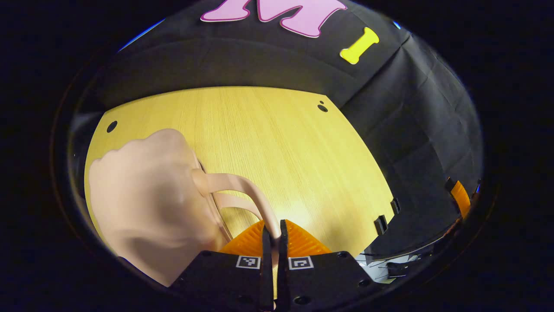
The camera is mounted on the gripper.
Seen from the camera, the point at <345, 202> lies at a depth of 36 cm.
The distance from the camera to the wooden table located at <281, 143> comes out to 39 cm.
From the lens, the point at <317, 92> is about 62 cm away.
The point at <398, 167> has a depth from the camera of 67 cm.
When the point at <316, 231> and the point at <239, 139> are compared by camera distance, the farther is the point at <239, 139>.
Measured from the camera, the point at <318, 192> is 35 cm away.
